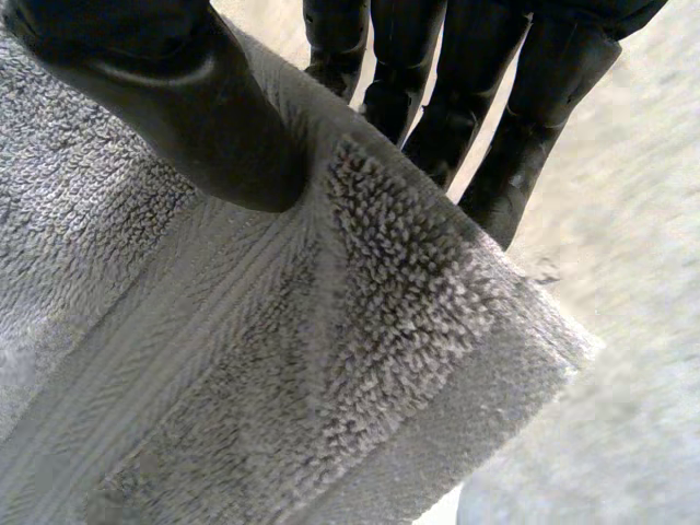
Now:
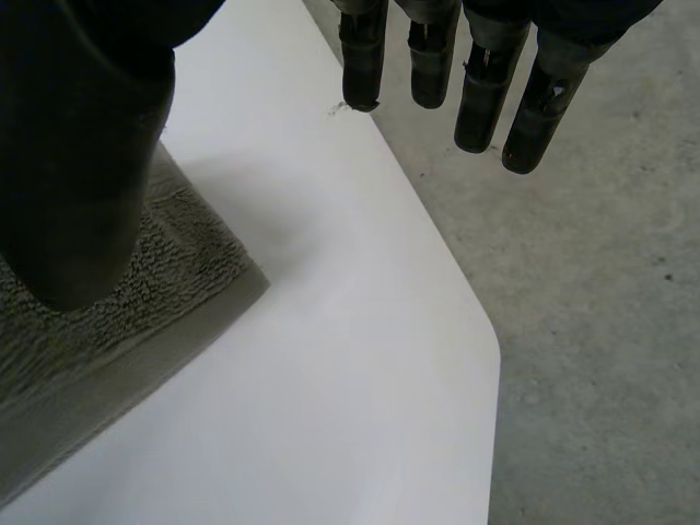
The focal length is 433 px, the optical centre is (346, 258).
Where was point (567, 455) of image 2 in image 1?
out of view
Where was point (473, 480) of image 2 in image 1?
out of view
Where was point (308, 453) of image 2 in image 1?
out of view
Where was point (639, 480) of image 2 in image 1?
out of view
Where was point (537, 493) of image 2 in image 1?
out of view
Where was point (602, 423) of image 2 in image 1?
out of view
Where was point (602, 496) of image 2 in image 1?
out of view
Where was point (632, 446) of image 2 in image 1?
out of view
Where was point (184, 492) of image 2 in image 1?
out of view
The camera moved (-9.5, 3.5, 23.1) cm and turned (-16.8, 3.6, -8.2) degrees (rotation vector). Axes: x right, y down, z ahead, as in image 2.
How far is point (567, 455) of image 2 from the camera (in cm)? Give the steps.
Same point in image 1: out of view, so can't triangulate
Estimated depth ~ 62.7 cm
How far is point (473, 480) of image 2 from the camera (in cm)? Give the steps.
Same point in image 1: out of view, so can't triangulate
Estimated depth ~ 36.1 cm
